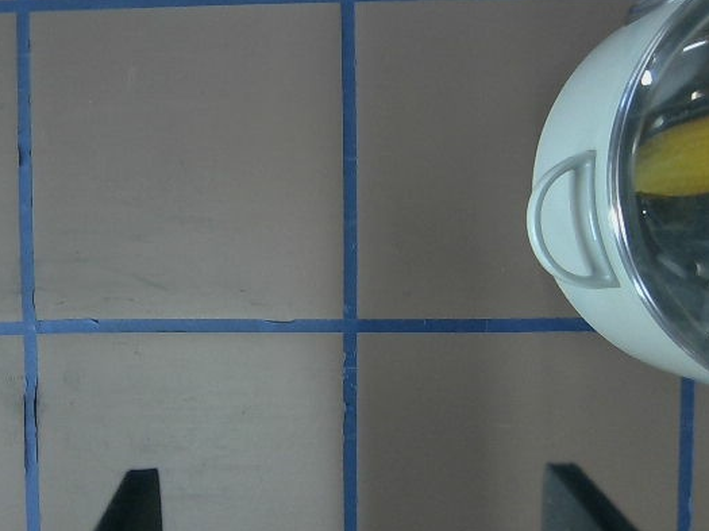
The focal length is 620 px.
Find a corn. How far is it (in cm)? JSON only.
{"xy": [682, 160], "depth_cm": 35.5}
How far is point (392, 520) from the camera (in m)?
0.458
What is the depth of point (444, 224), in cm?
44.8
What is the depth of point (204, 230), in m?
0.457
